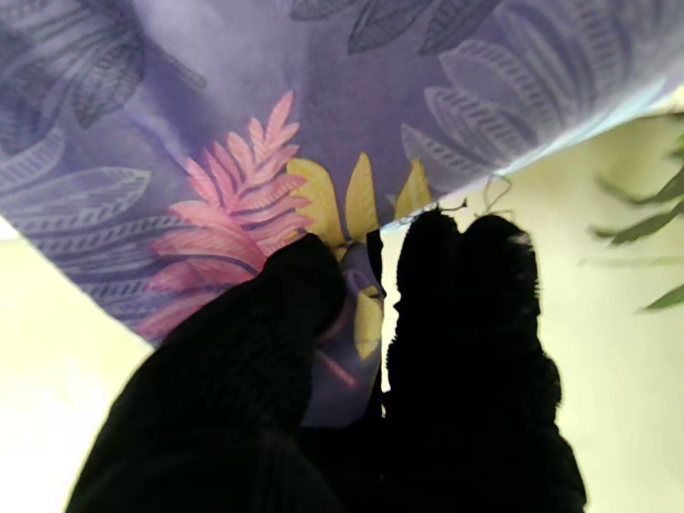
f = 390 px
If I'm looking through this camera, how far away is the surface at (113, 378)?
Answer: 52.0 centimetres
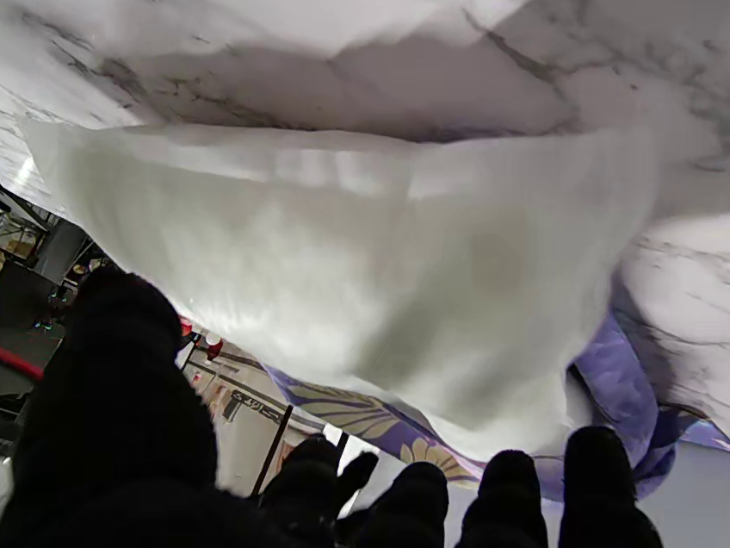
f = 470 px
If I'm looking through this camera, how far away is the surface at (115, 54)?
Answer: 22.9 centimetres
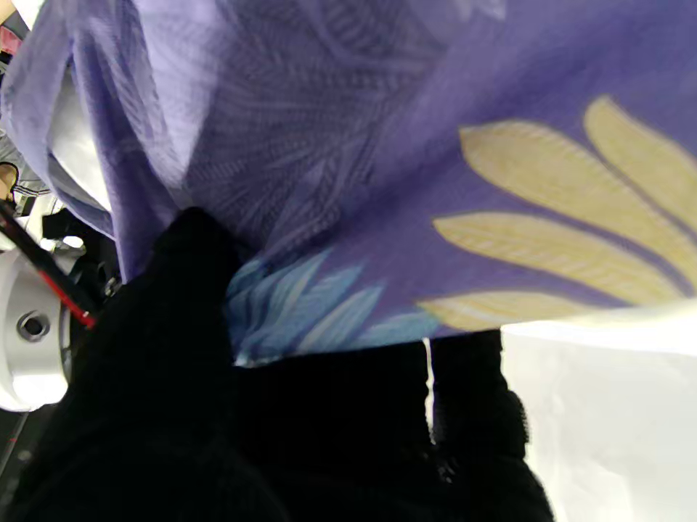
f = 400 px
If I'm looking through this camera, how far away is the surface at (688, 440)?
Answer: 39.8 centimetres
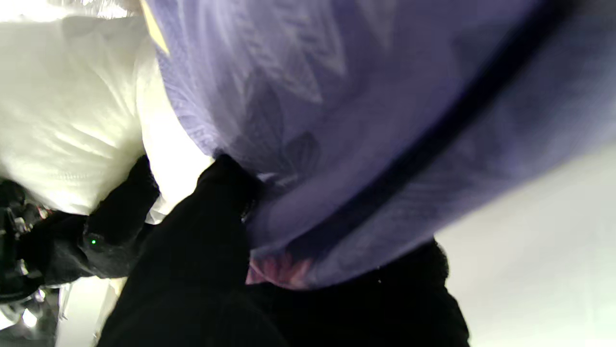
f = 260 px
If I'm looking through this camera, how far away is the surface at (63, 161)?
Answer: 14.2 centimetres
